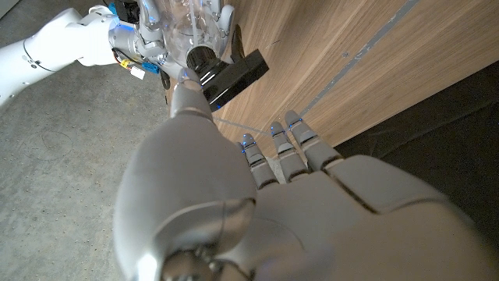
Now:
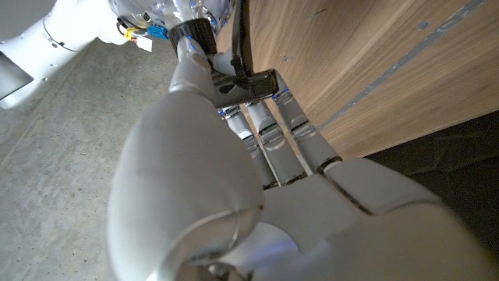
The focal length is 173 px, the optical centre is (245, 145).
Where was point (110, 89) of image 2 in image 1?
[75, 103]
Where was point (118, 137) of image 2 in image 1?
[87, 152]
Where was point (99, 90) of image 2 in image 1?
[62, 104]
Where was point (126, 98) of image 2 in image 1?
[94, 112]
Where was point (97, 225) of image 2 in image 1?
[66, 247]
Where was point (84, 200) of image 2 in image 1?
[50, 223]
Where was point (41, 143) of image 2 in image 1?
out of view
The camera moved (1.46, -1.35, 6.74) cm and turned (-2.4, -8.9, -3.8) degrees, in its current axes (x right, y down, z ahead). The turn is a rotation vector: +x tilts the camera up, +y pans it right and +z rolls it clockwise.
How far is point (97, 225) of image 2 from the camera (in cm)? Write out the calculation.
Same point in image 1: (66, 247)
Lens distortion: small, but non-square pixels can throw off triangulation
Estimated depth ~ 70.0 cm
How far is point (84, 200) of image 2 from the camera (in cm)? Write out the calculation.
Same point in image 1: (50, 223)
Lens distortion: small, but non-square pixels can throw off triangulation
Estimated depth ~ 72.2 cm
